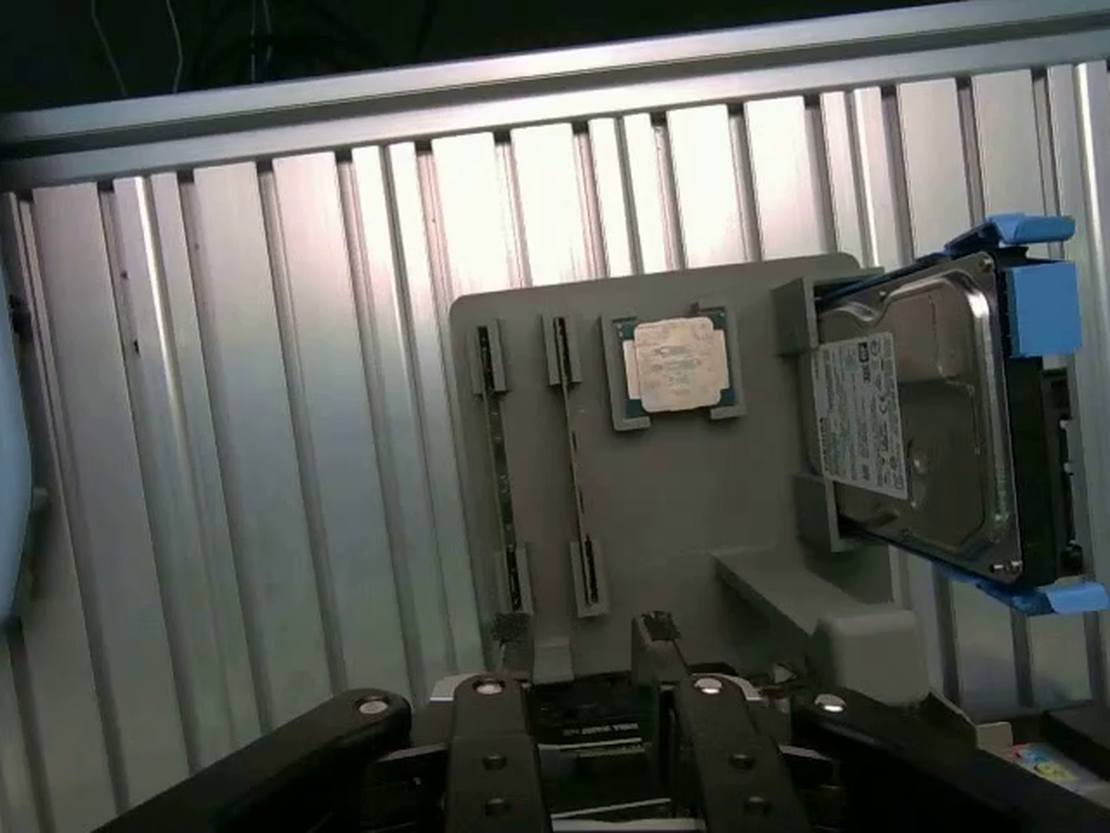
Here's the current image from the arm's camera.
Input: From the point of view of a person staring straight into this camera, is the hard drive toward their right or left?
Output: left
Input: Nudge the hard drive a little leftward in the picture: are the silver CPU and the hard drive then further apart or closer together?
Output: closer together
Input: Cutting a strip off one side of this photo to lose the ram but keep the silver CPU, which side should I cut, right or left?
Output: left
